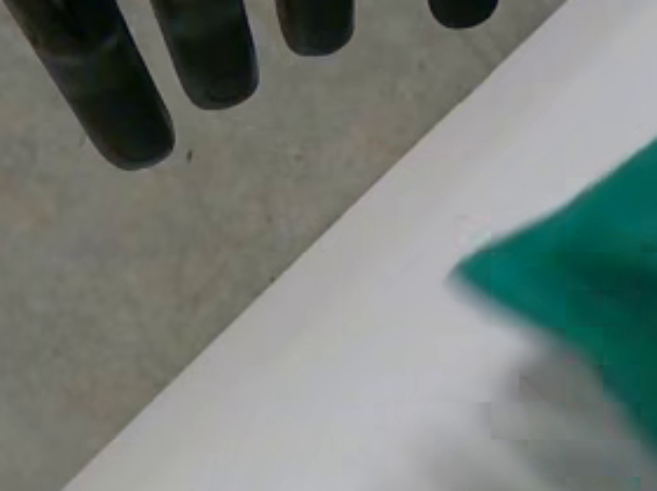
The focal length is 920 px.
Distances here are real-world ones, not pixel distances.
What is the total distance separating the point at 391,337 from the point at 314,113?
0.893 feet

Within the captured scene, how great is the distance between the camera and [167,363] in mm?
663

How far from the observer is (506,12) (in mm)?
680

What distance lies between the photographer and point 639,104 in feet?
1.431

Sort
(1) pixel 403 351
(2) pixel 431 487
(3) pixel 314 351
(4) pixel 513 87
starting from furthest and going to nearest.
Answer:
(4) pixel 513 87 > (3) pixel 314 351 > (1) pixel 403 351 > (2) pixel 431 487

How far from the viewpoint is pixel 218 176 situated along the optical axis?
25.82 inches

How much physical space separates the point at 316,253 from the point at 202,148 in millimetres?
103

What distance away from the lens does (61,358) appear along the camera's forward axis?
0.650 m

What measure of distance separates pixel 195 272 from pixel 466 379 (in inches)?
13.74

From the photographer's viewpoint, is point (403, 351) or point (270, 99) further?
point (270, 99)

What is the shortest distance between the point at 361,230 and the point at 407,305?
0.540 ft

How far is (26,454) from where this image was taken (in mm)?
653

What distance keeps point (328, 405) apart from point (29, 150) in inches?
12.23

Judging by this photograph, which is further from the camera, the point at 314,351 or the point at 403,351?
the point at 314,351

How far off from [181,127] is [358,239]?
145 millimetres

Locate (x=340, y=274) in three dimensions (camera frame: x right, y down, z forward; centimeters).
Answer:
(0.8, 1.8, 56.4)

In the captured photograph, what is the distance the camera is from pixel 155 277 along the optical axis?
2.150 ft

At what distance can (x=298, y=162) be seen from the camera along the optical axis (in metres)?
0.665

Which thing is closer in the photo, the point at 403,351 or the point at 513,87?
the point at 403,351

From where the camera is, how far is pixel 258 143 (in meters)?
0.658

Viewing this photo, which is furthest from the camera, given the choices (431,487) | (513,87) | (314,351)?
(513,87)

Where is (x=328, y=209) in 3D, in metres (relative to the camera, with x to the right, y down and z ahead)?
(0.002, -0.025, 0.671)

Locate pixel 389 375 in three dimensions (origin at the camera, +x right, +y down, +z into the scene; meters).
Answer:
(0.026, 0.056, 0.396)
